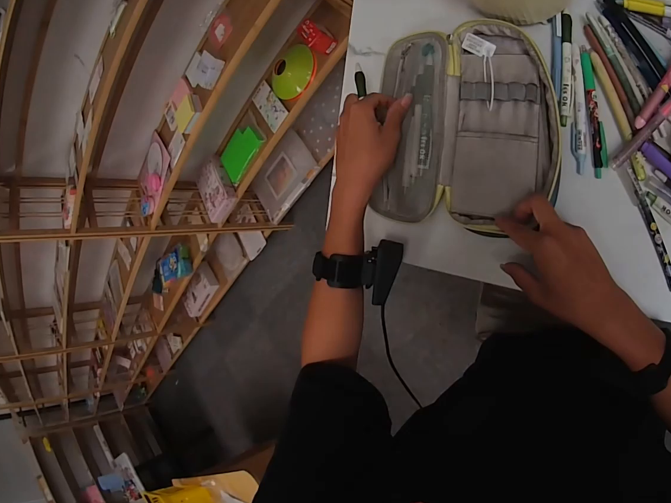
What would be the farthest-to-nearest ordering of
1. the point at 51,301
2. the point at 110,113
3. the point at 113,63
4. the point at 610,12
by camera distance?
the point at 51,301 → the point at 110,113 → the point at 113,63 → the point at 610,12

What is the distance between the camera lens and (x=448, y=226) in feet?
1.324

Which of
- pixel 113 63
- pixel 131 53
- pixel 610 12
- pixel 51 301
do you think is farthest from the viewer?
pixel 51 301

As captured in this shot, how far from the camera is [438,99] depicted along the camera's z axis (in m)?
0.357

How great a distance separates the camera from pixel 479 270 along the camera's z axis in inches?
15.19

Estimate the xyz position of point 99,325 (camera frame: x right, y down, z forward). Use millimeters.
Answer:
(-1278, 430, 1653)

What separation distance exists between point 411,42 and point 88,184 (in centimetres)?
108.5

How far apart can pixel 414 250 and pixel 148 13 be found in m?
0.851

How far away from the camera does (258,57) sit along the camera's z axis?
1032mm

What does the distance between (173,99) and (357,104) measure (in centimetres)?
80.6

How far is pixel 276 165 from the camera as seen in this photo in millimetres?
1458

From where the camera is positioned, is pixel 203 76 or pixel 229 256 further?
pixel 229 256

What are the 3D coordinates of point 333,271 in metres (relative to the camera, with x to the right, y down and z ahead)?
(-0.002, 0.021, 0.371)

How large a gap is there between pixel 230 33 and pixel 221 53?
2.26 inches

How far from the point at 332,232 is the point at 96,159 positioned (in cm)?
98.6

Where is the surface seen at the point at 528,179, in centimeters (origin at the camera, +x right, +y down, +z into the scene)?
(19.4, -6.9, 32.4)

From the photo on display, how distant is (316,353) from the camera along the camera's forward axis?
0.383m

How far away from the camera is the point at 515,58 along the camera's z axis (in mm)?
307

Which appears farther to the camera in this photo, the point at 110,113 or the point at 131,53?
the point at 110,113

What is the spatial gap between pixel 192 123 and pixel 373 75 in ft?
1.968

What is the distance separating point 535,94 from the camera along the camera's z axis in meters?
0.303

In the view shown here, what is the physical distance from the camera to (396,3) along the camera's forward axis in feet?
1.317

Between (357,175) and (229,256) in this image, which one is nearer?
(357,175)
